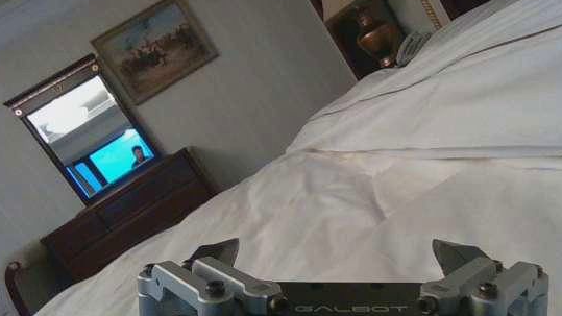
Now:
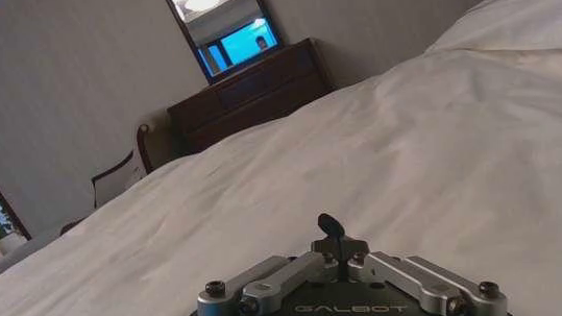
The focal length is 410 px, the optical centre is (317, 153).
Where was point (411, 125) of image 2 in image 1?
[270, 218]
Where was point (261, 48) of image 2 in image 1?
[137, 160]
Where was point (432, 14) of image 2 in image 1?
[292, 111]
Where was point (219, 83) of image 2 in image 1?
[98, 204]
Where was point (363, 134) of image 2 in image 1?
[240, 230]
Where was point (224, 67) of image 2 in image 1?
[99, 186]
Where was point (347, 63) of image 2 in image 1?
[225, 164]
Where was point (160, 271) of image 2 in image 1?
out of view
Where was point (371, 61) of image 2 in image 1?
[247, 158]
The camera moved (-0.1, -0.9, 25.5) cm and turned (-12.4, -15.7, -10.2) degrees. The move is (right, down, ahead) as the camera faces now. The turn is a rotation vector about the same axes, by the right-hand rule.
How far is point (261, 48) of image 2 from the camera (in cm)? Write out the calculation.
Same point in image 1: (137, 160)
Lens distortion: small
Without the rotation = (137, 160) rotated by (12.4, 15.7, 10.2) degrees = (265, 52)
Disparity in x = 265 - 261 = 4 px, too small to triangulate
Estimated depth ~ 326.0 cm
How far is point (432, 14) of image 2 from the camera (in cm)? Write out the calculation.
Same point in image 1: (292, 111)
Lens distortion: small
Without the rotation = (292, 111) rotated by (12.4, 15.7, 10.2) degrees = (424, 22)
Disparity in x = 424 - 432 = -8 px, too small to triangulate
Estimated depth ~ 311.5 cm
